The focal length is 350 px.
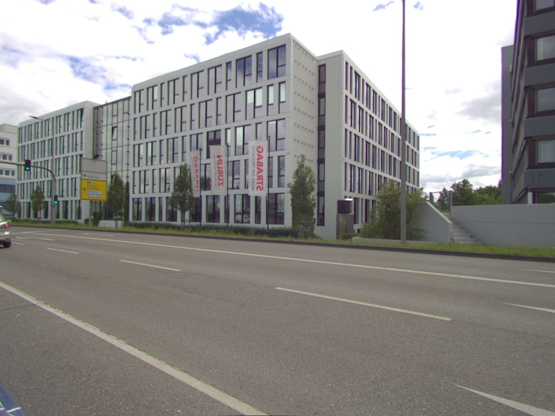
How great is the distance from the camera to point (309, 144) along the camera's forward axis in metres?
36.5

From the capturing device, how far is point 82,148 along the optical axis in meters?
53.0

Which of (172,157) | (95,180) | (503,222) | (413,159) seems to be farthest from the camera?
(413,159)

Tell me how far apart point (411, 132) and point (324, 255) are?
62377mm

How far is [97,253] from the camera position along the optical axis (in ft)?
39.8

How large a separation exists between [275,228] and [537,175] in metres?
20.2

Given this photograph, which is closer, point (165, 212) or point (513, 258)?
point (513, 258)

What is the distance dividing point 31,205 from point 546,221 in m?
72.7

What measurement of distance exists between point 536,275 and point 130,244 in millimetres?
14347

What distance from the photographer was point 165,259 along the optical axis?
1037cm

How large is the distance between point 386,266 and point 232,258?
439 centimetres

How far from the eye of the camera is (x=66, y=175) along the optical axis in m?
54.9

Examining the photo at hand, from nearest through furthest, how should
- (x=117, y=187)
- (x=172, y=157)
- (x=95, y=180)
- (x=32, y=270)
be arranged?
(x=32, y=270) < (x=95, y=180) < (x=117, y=187) < (x=172, y=157)

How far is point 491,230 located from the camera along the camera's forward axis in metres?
16.6

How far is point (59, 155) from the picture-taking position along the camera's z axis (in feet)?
185

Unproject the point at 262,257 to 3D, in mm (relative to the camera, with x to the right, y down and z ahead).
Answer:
(-447, 1466, 10470)

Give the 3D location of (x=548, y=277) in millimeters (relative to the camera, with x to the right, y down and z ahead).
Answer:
(5320, 1329, 7077)

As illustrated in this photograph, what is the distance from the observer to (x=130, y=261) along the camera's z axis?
10.0 metres

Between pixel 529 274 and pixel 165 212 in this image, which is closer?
pixel 529 274

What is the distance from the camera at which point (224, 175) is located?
92.0 feet

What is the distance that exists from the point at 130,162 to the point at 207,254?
129 feet

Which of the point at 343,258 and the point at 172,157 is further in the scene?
the point at 172,157

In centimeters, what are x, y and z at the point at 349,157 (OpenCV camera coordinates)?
(798, -544, 3873)
